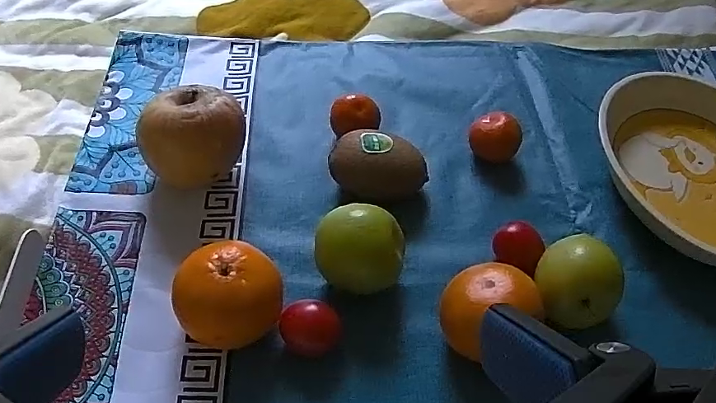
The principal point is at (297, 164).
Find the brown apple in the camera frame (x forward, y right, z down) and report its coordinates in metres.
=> (0.387, -0.057, -0.024)
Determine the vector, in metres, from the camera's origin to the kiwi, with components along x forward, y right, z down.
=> (0.392, 0.061, -0.006)
